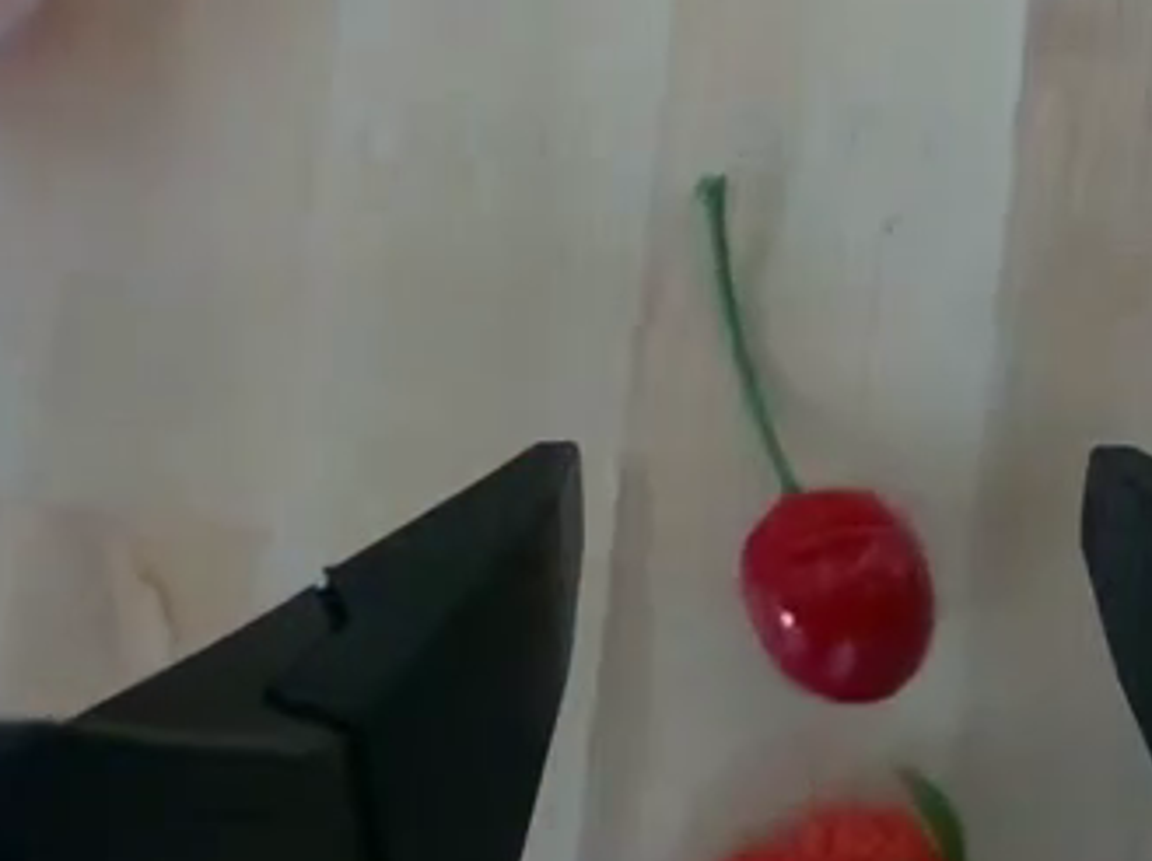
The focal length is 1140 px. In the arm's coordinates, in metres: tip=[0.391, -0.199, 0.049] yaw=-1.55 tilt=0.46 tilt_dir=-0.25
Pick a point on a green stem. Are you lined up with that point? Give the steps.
Green stem: at (744, 337)
Where the gripper would land: (777, 471)
Gap right in the picture ≈ -0.005 m
Gap up in the picture ≈ 0.018 m
Picture right, in the arm's axes = (cos(yaw), sin(yaw)) = (cos(-1.55), sin(-1.55)) = (0.021, -1.000)
Picture up, in the arm's axes = (-sin(yaw), cos(yaw)) = (1.000, 0.021)
Move = gap right * picture right + gap up * picture up = -0.005 * (0.021, -1.000) + 0.018 * (1.000, 0.021) = (0.018, 0.005) m
Goal = tip + move = (0.391, -0.199) + (0.018, 0.005) = (0.409, -0.194) m
Length of the move = sqrt(0.018^2 + 0.005^2) = 0.019 m
Lined up (within 0.02 m)? 0.019 < 0.02, so yes
